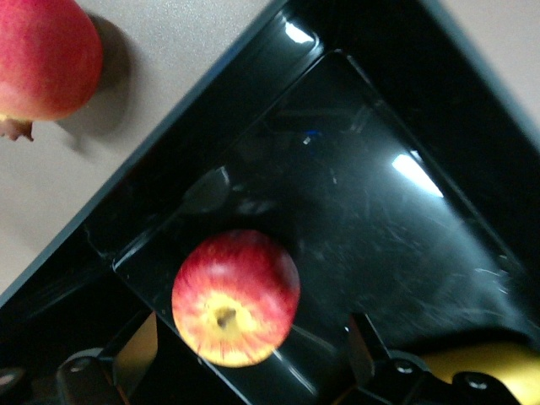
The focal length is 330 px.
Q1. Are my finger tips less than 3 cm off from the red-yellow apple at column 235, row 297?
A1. Yes.

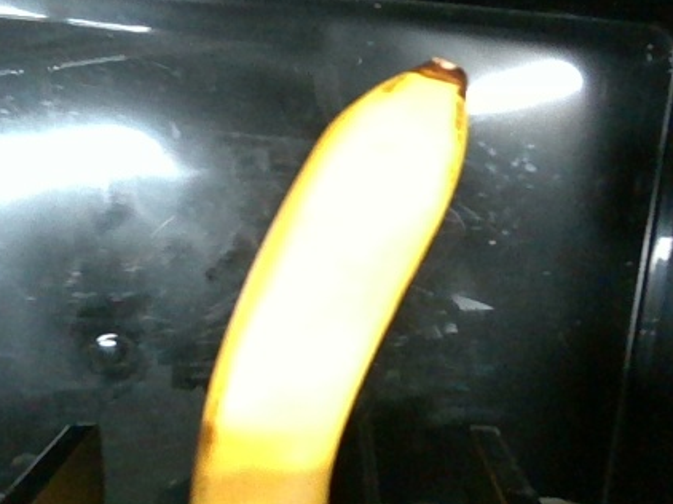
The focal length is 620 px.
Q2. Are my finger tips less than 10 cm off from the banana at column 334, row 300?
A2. Yes.

